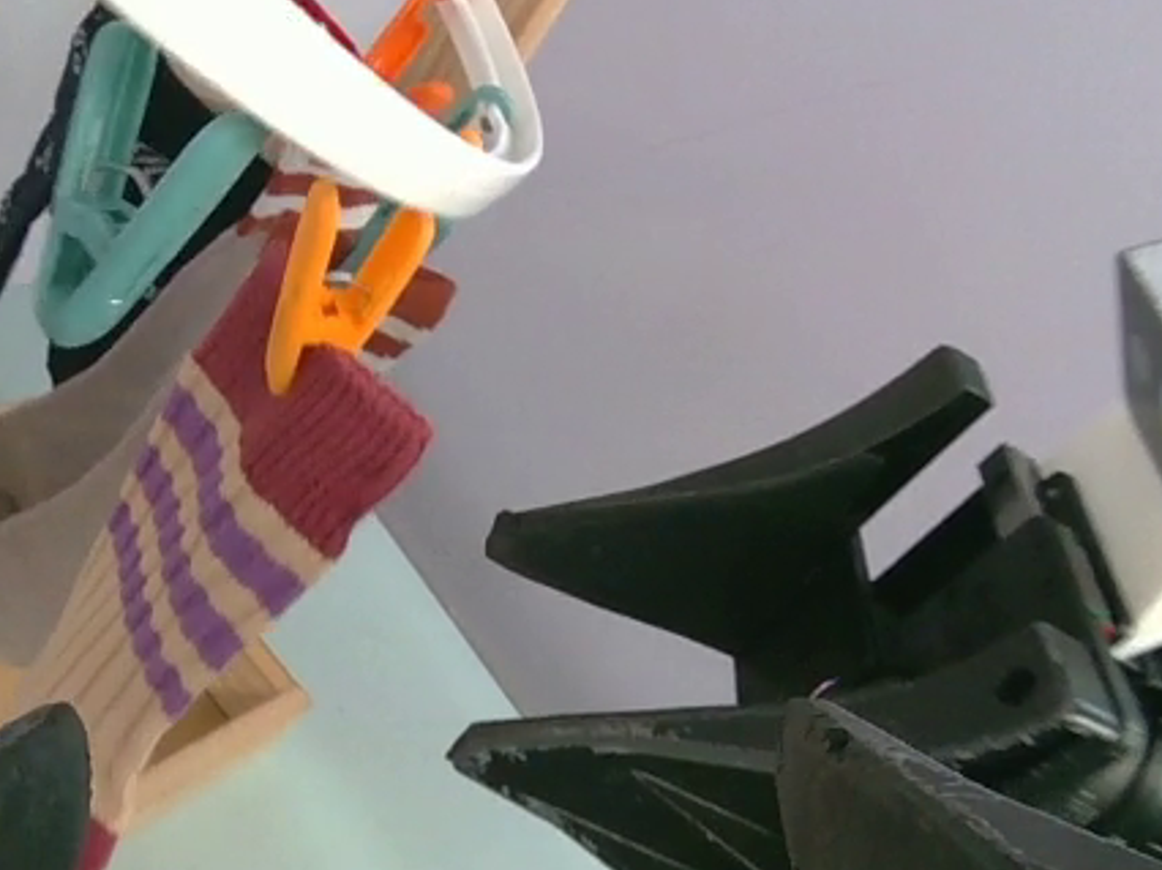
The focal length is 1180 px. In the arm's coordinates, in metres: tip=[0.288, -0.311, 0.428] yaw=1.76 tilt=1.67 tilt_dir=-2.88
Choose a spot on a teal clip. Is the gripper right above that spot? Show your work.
Teal clip: at (492, 105)
Spot straight below the gripper: below the picture
Gap right in the picture ≈ 0.016 m
Gap up in the picture ≈ 0.226 m
Picture right, in the arm's axes = (cos(yaw), sin(yaw)) = (cos(1.76), sin(1.76)) = (-0.188, 0.982)
Picture up, in the arm's axes = (-sin(yaw), cos(yaw)) = (-0.982, -0.188)
Move = gap right × picture right + gap up × picture up = 0.016 × (-0.188, 0.982) + 0.226 × (-0.982, -0.188) = (-0.225, -0.027) m
Goal = tip + move = (0.288, -0.311) + (-0.225, -0.027) = (0.063, -0.338) m
Distance to move = √((-0.225)² + (-0.027)²) = 0.227 m
Lined up (within 0.02 m)? 0.227 ≥ 0.02, so no
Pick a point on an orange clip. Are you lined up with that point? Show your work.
Orange clip: at (402, 36)
Spot straight below the gripper: below the picture
Gap right in the picture ≈ -0.005 m
Gap up in the picture ≈ 0.282 m
Picture right, in the arm's axes = (cos(yaw), sin(yaw)) = (cos(1.76), sin(1.76)) = (-0.188, 0.982)
Picture up, in the arm's axes = (-sin(yaw), cos(yaw)) = (-0.982, -0.188)
Move = gap right × picture right + gap up × picture up = -0.005 × (-0.188, 0.982) + 0.282 × (-0.982, -0.188) = (-0.276, -0.058) m
Goal = tip + move = (0.288, -0.311) + (-0.276, -0.058) = (0.012, -0.369) m
Distance to move = √((-0.276)² + (-0.058)²) = 0.282 m
Lined up (within 0.02 m)? 0.282 ≥ 0.02, so no
